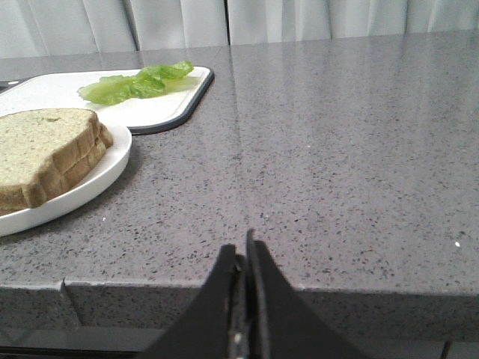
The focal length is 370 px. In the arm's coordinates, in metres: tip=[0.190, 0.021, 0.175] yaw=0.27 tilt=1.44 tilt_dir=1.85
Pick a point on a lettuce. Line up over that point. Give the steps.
Lettuce: pixel (112, 90)
Going straight down, the gripper lands: below the image
Gap right in the image ≈ -0.165 m
Gap up in the image ≈ 0.370 m
Image right, in the arm's axes = (cos(yaw), sin(yaw)) = (cos(0.27), sin(0.27)) = (0.964, 0.267)
Image up, in the arm's axes = (-sin(yaw), cos(yaw)) = (-0.267, 0.964)
Move = gap right · image right + gap up · image up = -0.165 · (0.964, 0.267) + 0.370 · (-0.267, 0.964) = (-0.258, 0.313) m
New position = tip + move = (0.190, 0.021) + (-0.258, 0.313) = (-0.068, 0.334) m
Distance to move = √((-0.258)² + 0.313²) = 0.406 m
Lined up to begin with (within 0.02 m)? 0.406 ≥ 0.02, so no
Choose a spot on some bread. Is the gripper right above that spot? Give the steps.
Bread: pixel (50, 146)
Going straight down, the gripper lands: below the image
Gap right in the image ≈ -0.148 m
Gap up in the image ≈ 0.167 m
Image right, in the arm's axes = (cos(yaw), sin(yaw)) = (cos(0.27), sin(0.27)) = (0.964, 0.267)
Image up, in the arm's axes = (-sin(yaw), cos(yaw)) = (-0.267, 0.964)
Move = gap right · image right + gap up · image up = -0.148 · (0.964, 0.267) + 0.167 · (-0.267, 0.964) = (-0.187, 0.121) m
New position = tip + move = (0.190, 0.021) + (-0.187, 0.121) = (0.003, 0.142) m
Distance to move = √((-0.187)² + 0.121²) = 0.223 m
Lined up (within 0.02 m)? 0.223 ≥ 0.02, so no
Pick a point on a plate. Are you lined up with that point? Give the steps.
Plate: pixel (112, 164)
Going straight down, the gripper lands: below the image
Gap right in the image ≈ -0.106 m
Gap up in the image ≈ 0.167 m
Image right, in the arm's axes = (cos(yaw), sin(yaw)) = (cos(0.27), sin(0.27)) = (0.964, 0.267)
Image up, in the arm's axes = (-sin(yaw), cos(yaw)) = (-0.267, 0.964)
Move = gap right · image right + gap up · image up = -0.106 · (0.964, 0.267) + 0.167 · (-0.267, 0.964) = (-0.147, 0.133) m
New position = tip + move = (0.190, 0.021) + (-0.147, 0.133) = (0.043, 0.154) m
Distance to move = √((-0.147)² + 0.133²) = 0.198 m
Lined up (within 0.02 m)? 0.198 ≥ 0.02, so no
